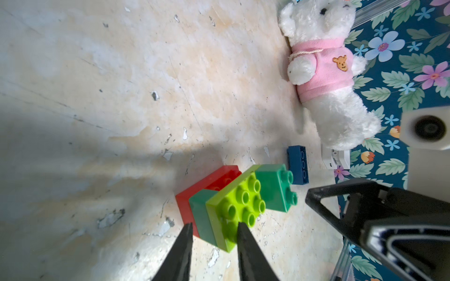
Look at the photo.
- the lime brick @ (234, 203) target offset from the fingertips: right 0.011 meters, then up 0.009 meters, then forward 0.011 meters
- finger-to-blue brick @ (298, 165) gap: 0.231 meters
